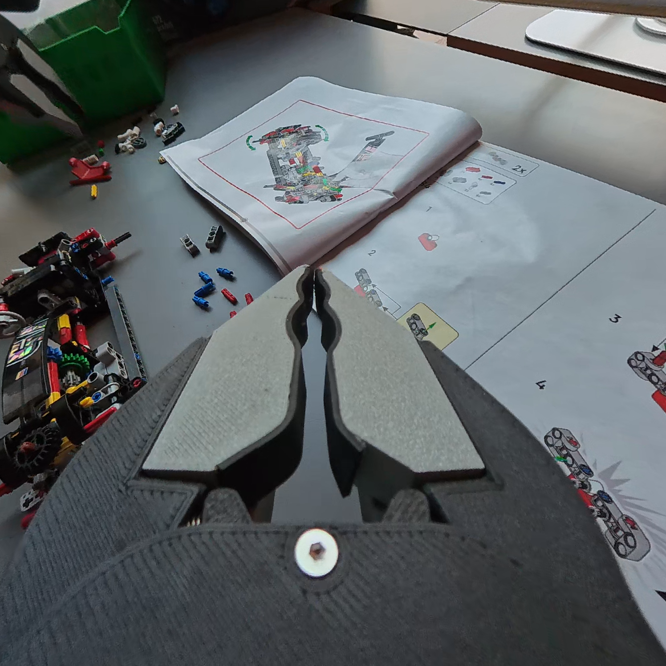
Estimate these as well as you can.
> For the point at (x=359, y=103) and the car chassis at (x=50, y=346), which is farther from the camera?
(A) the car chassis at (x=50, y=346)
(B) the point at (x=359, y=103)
B
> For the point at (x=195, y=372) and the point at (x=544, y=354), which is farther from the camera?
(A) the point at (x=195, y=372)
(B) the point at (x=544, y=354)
B
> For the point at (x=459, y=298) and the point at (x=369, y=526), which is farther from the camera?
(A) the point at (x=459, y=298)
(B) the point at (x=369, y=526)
A
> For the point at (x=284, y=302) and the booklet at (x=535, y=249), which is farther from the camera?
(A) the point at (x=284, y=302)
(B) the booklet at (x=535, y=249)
B
